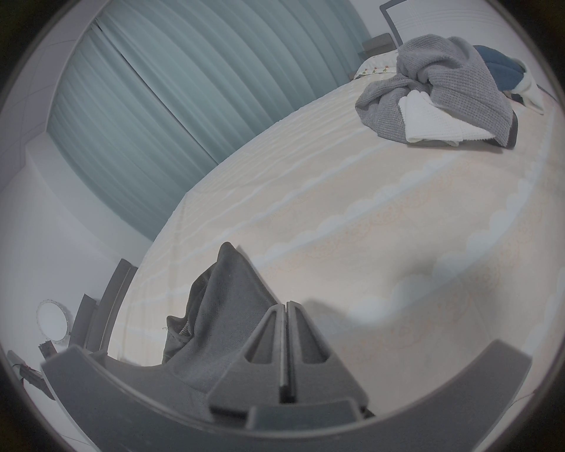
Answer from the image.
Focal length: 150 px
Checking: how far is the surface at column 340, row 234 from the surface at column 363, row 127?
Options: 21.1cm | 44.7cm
21.1cm

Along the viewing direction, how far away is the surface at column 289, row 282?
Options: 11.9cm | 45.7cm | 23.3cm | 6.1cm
11.9cm

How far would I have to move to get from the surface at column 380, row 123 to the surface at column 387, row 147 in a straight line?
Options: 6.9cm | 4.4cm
4.4cm

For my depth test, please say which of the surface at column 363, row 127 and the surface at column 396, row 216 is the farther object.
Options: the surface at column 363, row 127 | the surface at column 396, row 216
the surface at column 363, row 127

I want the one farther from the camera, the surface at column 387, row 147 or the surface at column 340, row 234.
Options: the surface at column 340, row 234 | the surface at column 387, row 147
the surface at column 387, row 147

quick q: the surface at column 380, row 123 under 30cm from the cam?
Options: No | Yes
Yes

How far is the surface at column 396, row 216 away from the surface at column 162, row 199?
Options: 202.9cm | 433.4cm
202.9cm

